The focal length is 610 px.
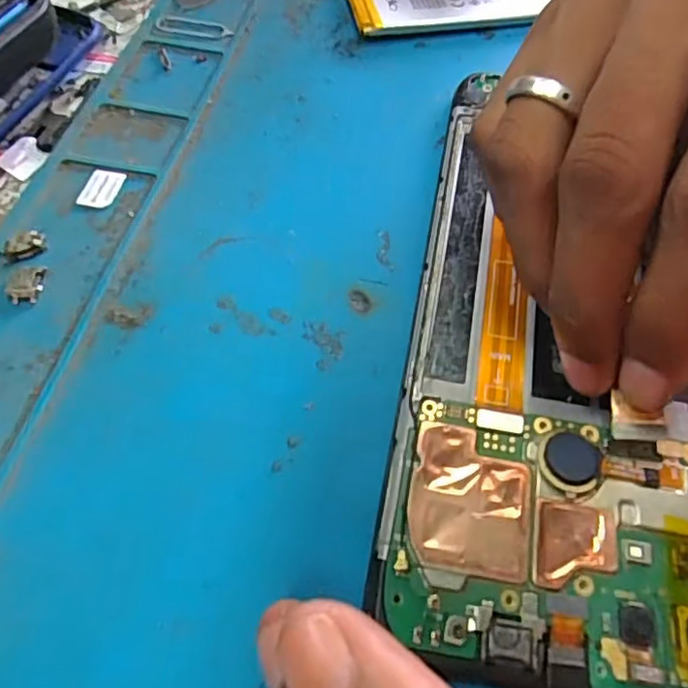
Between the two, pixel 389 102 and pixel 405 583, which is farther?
pixel 389 102

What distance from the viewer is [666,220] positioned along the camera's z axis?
99 mm

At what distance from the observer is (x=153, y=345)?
14.9 cm

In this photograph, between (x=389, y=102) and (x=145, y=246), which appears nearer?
(x=145, y=246)

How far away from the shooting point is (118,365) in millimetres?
147

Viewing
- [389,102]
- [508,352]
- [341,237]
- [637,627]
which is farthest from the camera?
[389,102]

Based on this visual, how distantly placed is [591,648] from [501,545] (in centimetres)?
2.2

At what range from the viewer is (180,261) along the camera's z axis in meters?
0.159

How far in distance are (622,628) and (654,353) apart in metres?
0.049

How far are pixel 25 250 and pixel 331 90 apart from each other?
0.318 feet

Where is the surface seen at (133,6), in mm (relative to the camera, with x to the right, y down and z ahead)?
(-74, -120, 211)

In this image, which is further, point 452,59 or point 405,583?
point 452,59

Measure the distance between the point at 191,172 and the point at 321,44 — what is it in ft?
0.224

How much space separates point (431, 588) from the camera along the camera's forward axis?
0.118 metres

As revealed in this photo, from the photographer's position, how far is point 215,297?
0.507 feet

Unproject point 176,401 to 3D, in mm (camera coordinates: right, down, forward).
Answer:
(-36, 11, 143)

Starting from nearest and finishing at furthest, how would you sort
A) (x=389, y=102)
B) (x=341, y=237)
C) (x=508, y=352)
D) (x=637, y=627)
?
(x=637, y=627) → (x=508, y=352) → (x=341, y=237) → (x=389, y=102)

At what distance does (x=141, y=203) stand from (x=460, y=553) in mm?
118

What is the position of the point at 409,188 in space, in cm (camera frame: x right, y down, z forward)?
(1.9, -4.6, 17.2)

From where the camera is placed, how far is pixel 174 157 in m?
0.175

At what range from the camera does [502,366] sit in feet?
0.461

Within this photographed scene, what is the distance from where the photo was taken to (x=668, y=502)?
0.121 meters

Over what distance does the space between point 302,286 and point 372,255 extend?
20mm
